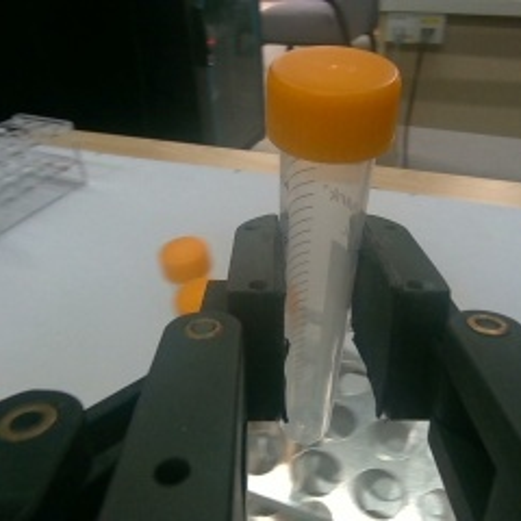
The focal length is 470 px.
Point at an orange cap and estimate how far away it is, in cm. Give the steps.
Position in the image: (183, 255)
Edge pixels: (161, 265), (207, 252)
Apparent size = √((207 - 161)² + (265 - 252)²) = 48 px
Actual size ≈ 1.9 cm
Distance from the camera = focal length · actual size / apparent size = 470 · 1.9 / 48 = 18.6 cm
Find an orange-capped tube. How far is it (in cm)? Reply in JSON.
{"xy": [333, 83], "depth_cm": 6.3}
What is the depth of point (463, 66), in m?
1.417
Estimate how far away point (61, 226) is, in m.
0.464
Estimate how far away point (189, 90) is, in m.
1.594
